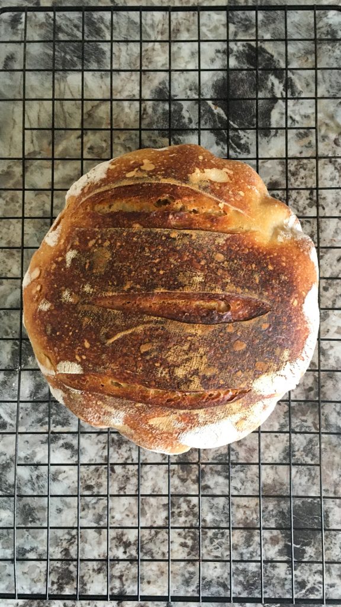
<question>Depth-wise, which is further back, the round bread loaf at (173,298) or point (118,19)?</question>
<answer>point (118,19)</answer>
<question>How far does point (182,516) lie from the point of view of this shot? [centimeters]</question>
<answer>62.2</answer>
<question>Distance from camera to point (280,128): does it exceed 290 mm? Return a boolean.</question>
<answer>true</answer>
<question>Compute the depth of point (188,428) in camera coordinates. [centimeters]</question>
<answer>49.0</answer>
